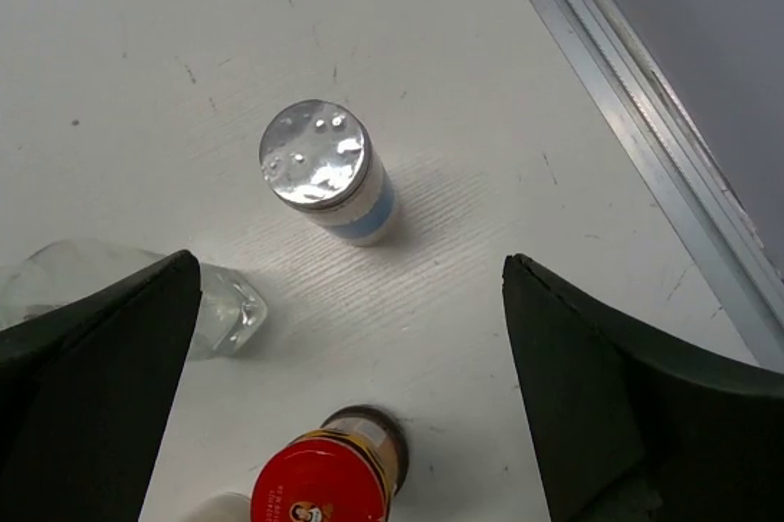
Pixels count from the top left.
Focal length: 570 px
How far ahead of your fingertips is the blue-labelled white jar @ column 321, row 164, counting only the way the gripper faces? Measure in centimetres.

The blue-labelled white jar @ column 321, row 164 is 11.4 centimetres ahead.

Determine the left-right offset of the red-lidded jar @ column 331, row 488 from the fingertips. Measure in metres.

It's 0.014 metres to the left.

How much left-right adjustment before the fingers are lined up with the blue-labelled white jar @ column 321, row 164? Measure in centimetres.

Approximately 2.1 centimetres to the left.

